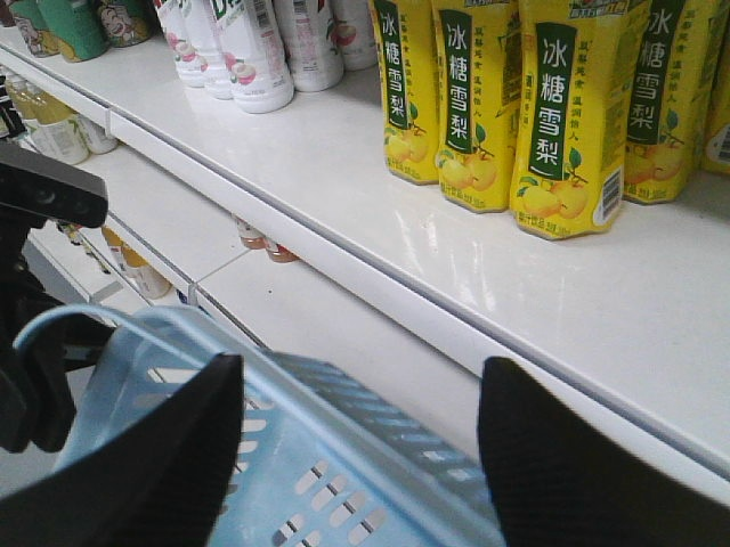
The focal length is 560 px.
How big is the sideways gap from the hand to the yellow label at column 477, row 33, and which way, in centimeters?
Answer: Right by 6.5 centimeters.
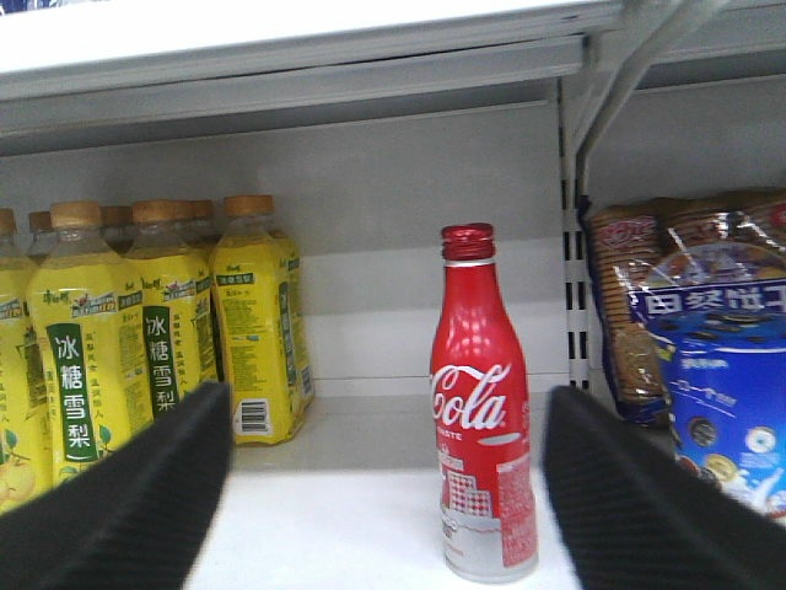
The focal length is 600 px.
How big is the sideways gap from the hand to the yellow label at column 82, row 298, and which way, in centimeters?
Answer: Left by 19.7 centimeters.
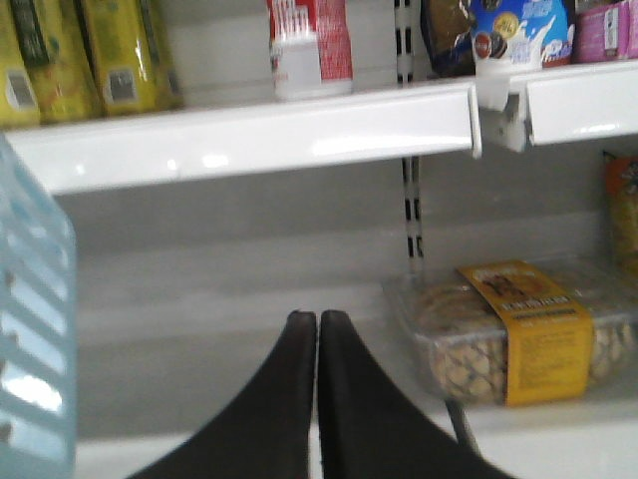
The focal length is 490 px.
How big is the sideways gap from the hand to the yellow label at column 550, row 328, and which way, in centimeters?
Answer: Right by 20.0 centimeters.
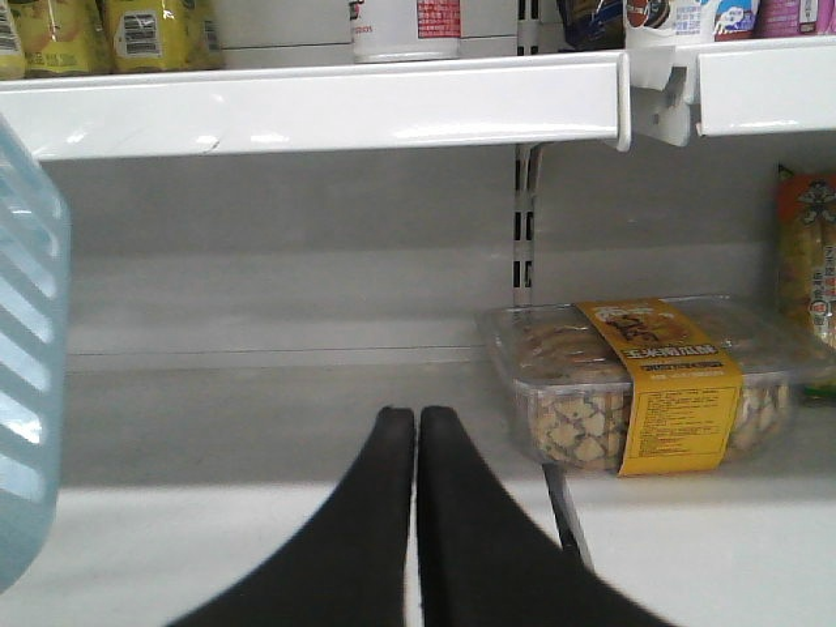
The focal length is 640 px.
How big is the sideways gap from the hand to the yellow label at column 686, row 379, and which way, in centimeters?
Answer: Right by 18.1 centimeters.
